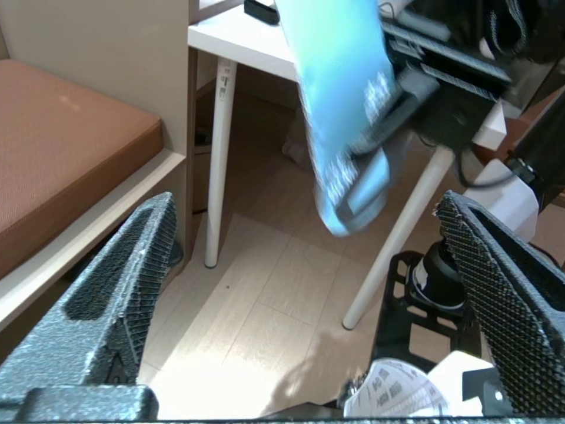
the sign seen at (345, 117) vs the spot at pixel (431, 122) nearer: The sign seen at (345, 117)
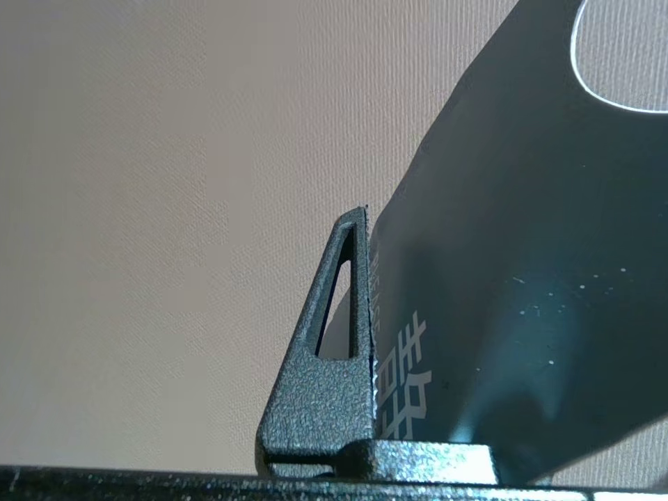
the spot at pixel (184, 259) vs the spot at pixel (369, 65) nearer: The spot at pixel (369, 65)
